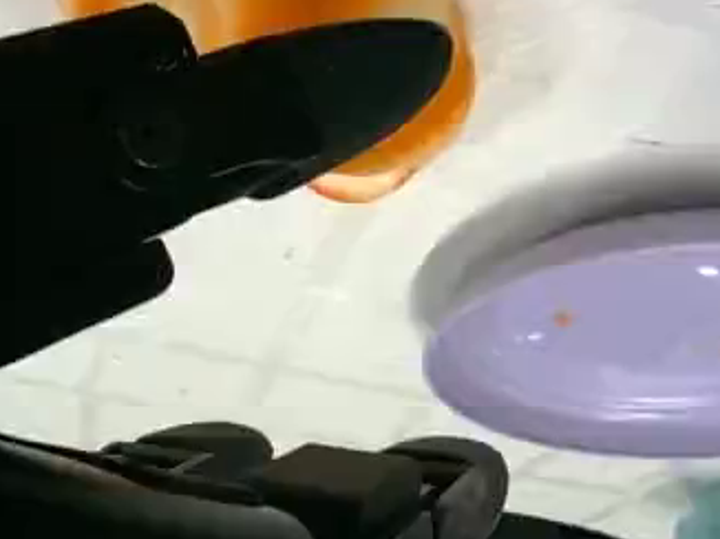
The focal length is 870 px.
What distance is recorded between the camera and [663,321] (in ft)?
1.143

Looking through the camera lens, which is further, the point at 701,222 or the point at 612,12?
the point at 701,222

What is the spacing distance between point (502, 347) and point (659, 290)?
0.073 m

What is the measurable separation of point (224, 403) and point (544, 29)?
299mm

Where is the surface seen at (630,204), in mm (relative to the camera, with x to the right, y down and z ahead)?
(88, -21, 288)

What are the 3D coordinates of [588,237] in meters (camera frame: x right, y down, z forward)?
(0.072, -0.010, 0.277)

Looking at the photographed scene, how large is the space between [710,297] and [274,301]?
0.563 feet

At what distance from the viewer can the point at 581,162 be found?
0.898 feet

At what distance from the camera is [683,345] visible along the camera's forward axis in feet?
1.185

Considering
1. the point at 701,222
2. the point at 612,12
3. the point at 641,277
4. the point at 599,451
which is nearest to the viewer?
the point at 612,12

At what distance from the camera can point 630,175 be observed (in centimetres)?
27.7

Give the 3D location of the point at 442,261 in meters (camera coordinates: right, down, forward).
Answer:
(0.031, -0.002, 0.329)

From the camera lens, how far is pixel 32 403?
488 millimetres

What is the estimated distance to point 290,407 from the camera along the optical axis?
46.5 centimetres

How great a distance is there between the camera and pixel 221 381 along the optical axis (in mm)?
442

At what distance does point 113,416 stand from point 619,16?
37.3 centimetres

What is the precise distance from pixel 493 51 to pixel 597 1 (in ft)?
0.097

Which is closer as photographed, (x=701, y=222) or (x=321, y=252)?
(x=701, y=222)

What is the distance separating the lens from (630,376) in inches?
15.30

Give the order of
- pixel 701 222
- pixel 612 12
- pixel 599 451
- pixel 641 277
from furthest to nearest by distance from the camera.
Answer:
pixel 599 451 > pixel 641 277 > pixel 701 222 > pixel 612 12

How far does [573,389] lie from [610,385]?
0.017 m

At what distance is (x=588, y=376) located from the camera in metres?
0.391

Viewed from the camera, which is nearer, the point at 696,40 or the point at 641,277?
the point at 696,40
